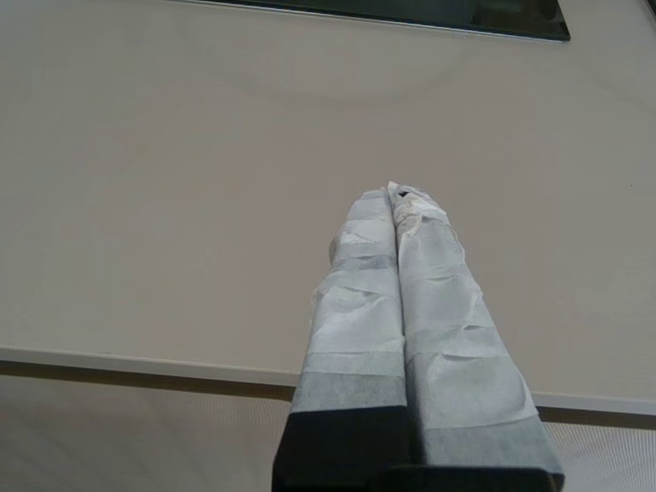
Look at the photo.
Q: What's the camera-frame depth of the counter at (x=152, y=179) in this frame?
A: about 287mm
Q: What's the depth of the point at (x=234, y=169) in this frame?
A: about 293mm
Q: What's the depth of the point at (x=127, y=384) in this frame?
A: about 228mm
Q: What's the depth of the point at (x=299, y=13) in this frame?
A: about 379mm
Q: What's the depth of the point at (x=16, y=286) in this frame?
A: about 248mm
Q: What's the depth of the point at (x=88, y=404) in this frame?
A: about 230mm
